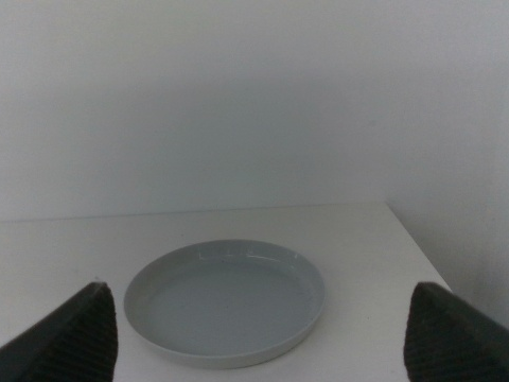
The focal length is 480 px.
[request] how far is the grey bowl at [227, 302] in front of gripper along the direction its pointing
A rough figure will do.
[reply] 11 in
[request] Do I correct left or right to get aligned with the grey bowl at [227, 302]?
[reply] left
